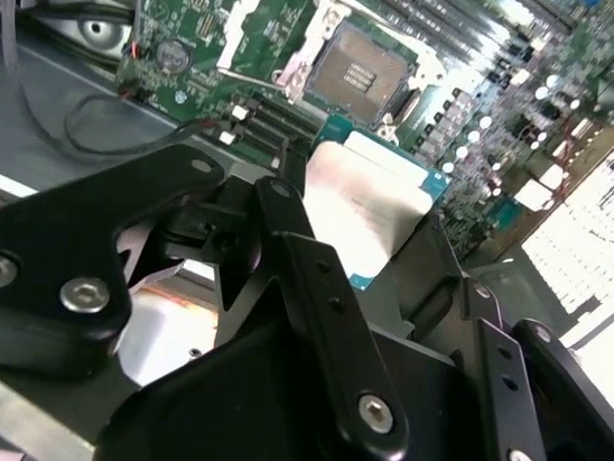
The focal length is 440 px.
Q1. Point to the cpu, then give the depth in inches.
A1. (369, 204), 5.7 in

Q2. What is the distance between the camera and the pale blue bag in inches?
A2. I can't tell, because I don't see any pale blue bag.

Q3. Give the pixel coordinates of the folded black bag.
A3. I don't see the folded black bag anywhere in the frame.

